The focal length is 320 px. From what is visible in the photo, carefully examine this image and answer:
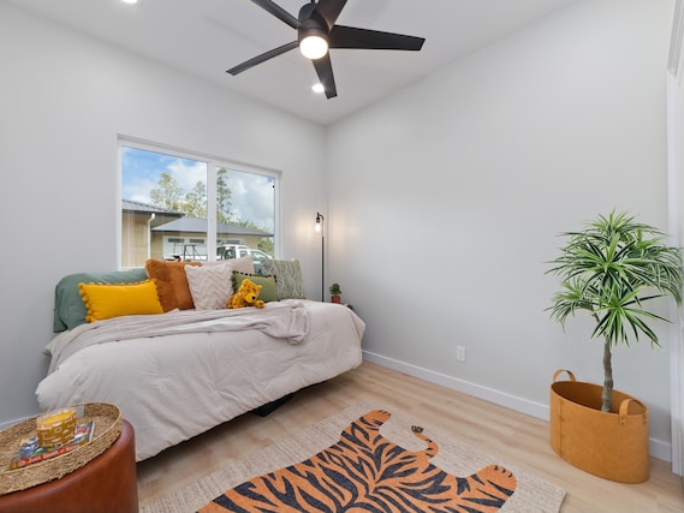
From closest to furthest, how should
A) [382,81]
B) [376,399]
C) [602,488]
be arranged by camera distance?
[602,488] < [376,399] < [382,81]

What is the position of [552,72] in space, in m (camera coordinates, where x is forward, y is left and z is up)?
(2.30, -1.47, 1.29)

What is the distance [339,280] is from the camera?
3.92 m

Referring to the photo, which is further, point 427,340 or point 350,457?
point 427,340

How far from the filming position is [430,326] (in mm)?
3021

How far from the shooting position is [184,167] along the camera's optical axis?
3.09 meters

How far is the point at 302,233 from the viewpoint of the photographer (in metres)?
3.89

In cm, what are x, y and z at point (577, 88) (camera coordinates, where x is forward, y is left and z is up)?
(219, -157, 112)

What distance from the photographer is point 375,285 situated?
350 centimetres

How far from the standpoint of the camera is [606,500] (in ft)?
5.11

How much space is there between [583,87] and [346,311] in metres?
2.35

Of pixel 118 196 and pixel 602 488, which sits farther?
pixel 118 196

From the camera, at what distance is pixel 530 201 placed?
239 cm

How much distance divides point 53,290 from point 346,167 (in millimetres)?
2974

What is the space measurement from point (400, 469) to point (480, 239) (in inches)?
69.8

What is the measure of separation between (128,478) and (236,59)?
2980mm

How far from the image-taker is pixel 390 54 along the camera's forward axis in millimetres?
2686

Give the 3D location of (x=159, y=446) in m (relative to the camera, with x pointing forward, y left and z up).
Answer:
(1.66, 0.96, -1.00)

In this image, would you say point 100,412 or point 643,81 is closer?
point 100,412

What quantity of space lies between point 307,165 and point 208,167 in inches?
46.7

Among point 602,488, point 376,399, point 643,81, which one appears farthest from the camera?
point 376,399

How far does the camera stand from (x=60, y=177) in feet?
7.54

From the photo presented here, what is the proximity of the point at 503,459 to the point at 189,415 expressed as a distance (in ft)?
5.89
